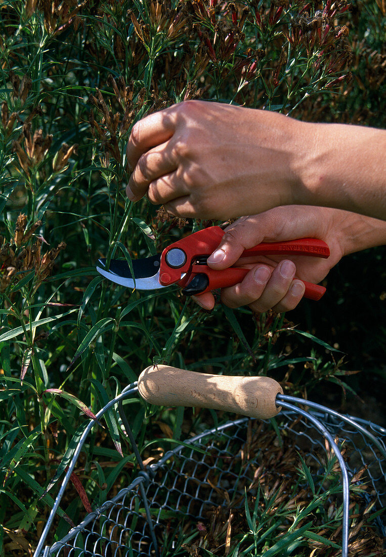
Operator: How far do you reckon the red shear handle at pixel [240, 275] is from the narrow green leaf at pixel [109, 415]?
a: 17.1 centimetres
b: 4.0 centimetres
c: 8.2 centimetres
d: 35.5 centimetres
Robot: a: 17.1 centimetres
Operator: From this vantage point, how far off is the metal blade of secateurs at pixel [139, 272]?
a: 38.6 centimetres
b: 24.1 centimetres
c: 61.7 centimetres
Robot: c: 61.7 centimetres
Operator: how far away is the wooden basket handle at pixel [210, 391] from the camera in this shot
a: 153.5 centimetres
b: 53.2 centimetres
c: 90.3 centimetres
Robot: b: 53.2 centimetres
Operator: Let me know the depth of the red shear handle at pixel [240, 275].
a: 20.0 centimetres
b: 65.0 centimetres
c: 36.1 centimetres
Robot: b: 65.0 centimetres
Operator: What's the depth of the narrow green leaf at pixel [109, 415] in this frame?
a: 60.4 centimetres
b: 89.3 centimetres
Robot: a: 60.4 centimetres
Operator: From the camera's point of view, is the surface at [119, 18] more than 100 centimetres away?
a: No
b: Yes
Robot: a: No
Operator: Report the point-to-point distance between the metal blade of secateurs at pixel [139, 272] and the wooden basket handle at pixel [210, 391].
a: 8.7 centimetres
b: 13.7 centimetres
Robot: b: 13.7 centimetres
Operator: The surface at [239, 15]: less than 100 centimetres from camera?
a: No
b: Yes
Robot: b: Yes
